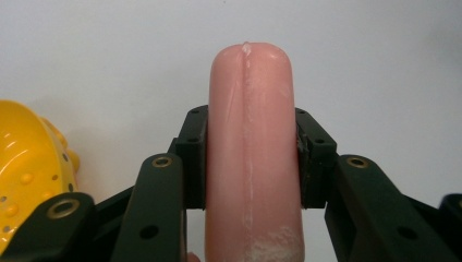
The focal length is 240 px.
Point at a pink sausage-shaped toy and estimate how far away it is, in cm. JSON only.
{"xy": [254, 231], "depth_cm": 7.2}
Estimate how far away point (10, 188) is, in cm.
16.1
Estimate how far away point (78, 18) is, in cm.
26.3
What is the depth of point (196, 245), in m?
0.178
